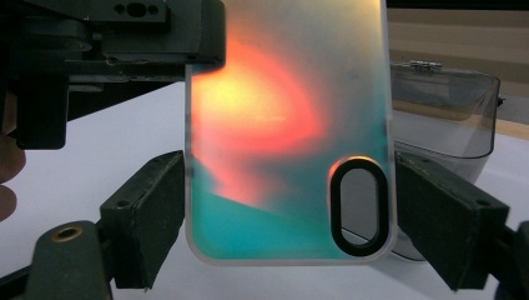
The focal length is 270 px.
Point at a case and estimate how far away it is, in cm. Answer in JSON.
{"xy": [288, 110], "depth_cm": 9.3}
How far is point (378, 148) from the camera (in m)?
0.092
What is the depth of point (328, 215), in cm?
9.0
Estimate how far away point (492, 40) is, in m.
1.066
